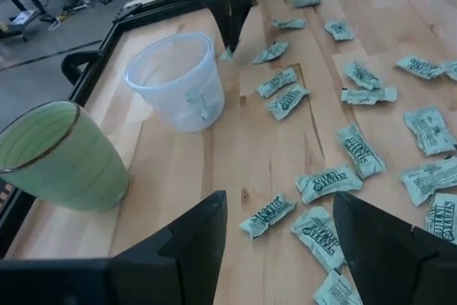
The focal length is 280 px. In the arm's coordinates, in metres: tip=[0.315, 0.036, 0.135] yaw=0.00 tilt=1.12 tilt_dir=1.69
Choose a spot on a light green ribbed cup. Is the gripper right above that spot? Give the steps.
Light green ribbed cup: pixel (53, 156)
Where the gripper would land: (315, 298)
Error right in the image ≈ -0.189 m
Error up in the image ≈ 0.093 m
Image right, in the arm's axes = (cos(yaw), sin(yaw)) = (cos(0.00), sin(0.00)) = (1.000, 0.000)
Image up, in the arm's axes = (-sin(yaw), cos(yaw)) = (0.000, 1.000)
Move = error right × image right + error up × image up = -0.189 × (1.000, 0.000) + 0.093 × (0.000, 1.000) = (-0.189, 0.093) m
Target = tip + move = (0.315, 0.036) + (-0.189, 0.093) = (0.126, 0.129) m
Length of the move = √((-0.189)² + 0.093²) = 0.211 m
Lined up (within 0.02 m)? 0.211 ≥ 0.02, so no
